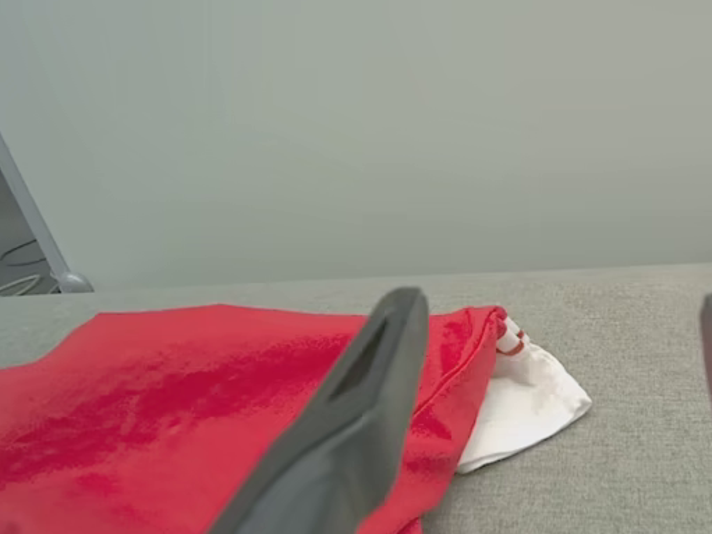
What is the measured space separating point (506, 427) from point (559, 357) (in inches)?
2.46

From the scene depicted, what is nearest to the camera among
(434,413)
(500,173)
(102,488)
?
(434,413)

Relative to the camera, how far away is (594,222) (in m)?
0.623

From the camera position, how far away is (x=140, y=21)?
0.734 meters

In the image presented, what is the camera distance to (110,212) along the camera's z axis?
89.5 centimetres

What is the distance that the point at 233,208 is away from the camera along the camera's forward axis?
808 millimetres

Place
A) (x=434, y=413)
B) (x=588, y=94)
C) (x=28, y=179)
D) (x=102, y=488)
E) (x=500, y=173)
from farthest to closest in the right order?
1. (x=28, y=179)
2. (x=500, y=173)
3. (x=588, y=94)
4. (x=102, y=488)
5. (x=434, y=413)

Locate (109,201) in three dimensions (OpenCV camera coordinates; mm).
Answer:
(-276, -77, 886)

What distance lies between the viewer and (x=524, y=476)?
0.907ft

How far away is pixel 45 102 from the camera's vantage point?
846mm

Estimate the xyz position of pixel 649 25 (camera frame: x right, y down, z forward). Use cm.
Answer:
(23.5, -19.8, 51.4)

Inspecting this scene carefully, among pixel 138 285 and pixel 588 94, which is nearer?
pixel 588 94

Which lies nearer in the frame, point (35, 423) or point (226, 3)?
point (35, 423)

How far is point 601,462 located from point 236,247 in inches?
24.45

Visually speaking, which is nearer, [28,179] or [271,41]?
[271,41]

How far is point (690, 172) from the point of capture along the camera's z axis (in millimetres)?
558

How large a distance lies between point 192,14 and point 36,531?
1.754ft

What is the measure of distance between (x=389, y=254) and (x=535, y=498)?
49.6 centimetres

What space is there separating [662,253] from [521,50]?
0.762 feet

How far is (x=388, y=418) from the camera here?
89mm

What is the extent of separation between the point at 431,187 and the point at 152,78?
1.013ft

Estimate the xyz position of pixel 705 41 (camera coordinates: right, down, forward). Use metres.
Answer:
(0.279, -0.185, 0.500)

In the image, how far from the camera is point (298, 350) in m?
0.339
